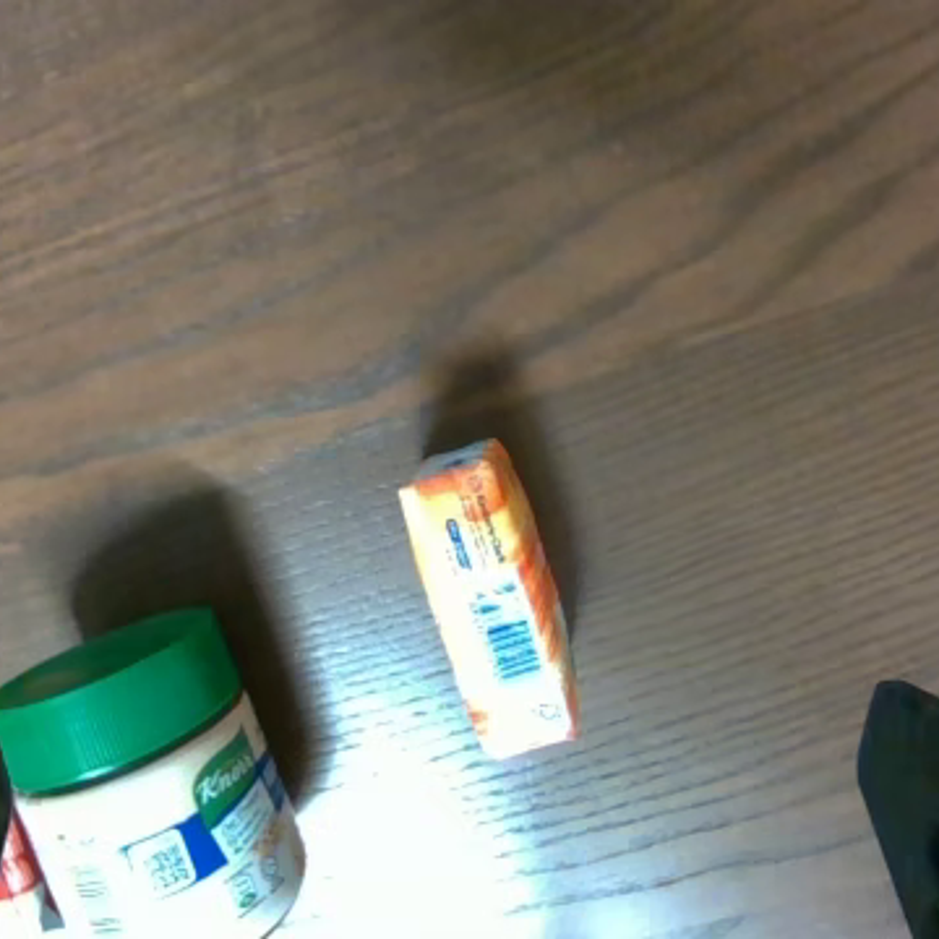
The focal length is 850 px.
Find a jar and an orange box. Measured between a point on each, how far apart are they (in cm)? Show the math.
Jar: at (149, 796), depth ≈ 20.9 cm
Orange box: at (476, 538), depth ≈ 20.6 cm
Difference in the image plane ≈ 10.3 cm
Depth difference = 20.9 - 20.6 = 0.3 cm
Total distance = sqrt(difference in the image plane^2 + depth difference^2) = sqrt(10.3^2 + 0.3^2) = 10.3 cm
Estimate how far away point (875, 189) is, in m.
0.241
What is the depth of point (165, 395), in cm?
26.2
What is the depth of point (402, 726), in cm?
27.0
